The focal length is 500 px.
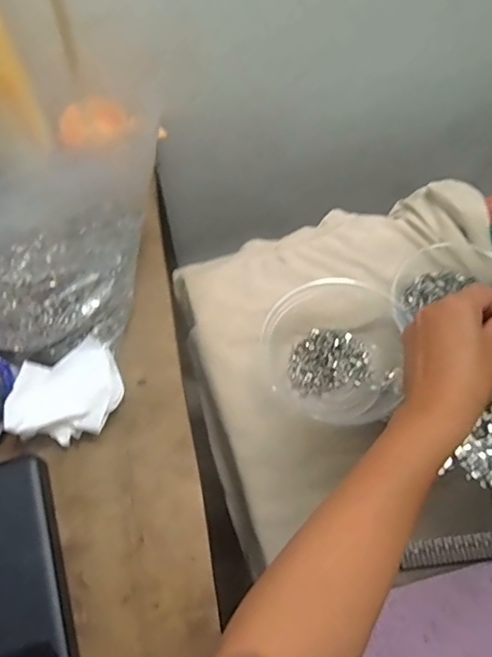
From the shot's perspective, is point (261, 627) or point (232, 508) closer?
point (261, 627)

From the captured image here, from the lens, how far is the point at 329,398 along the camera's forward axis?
46.0cm

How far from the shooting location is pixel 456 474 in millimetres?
427

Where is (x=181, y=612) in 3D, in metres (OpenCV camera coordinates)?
(-0.047, 0.204, 0.362)

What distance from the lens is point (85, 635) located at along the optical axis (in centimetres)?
35.5

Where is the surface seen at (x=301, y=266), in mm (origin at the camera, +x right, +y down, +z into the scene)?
(59, -65, 529)

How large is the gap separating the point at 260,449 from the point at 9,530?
0.20 meters

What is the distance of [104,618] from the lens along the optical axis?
36.0 cm

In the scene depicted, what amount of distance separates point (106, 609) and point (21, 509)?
9.5 centimetres

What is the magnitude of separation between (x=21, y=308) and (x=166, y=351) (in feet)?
0.41

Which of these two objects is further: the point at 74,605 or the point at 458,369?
the point at 74,605

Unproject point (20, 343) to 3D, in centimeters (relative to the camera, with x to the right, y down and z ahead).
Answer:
(-18.2, 1.2, 40.6)

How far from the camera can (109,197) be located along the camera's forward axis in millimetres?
465

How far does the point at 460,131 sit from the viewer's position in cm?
79.4

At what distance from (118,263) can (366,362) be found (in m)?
0.24

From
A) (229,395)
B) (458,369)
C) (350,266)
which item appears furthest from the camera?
(350,266)

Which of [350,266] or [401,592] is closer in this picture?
[401,592]

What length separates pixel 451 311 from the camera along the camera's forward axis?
1.103 feet

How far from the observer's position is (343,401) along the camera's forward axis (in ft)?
1.51

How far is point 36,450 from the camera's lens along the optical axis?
0.40 metres

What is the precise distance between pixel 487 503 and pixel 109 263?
0.38 m

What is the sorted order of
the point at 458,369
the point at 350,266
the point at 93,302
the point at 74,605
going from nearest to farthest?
the point at 458,369, the point at 74,605, the point at 93,302, the point at 350,266

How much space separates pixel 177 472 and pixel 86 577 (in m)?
0.10
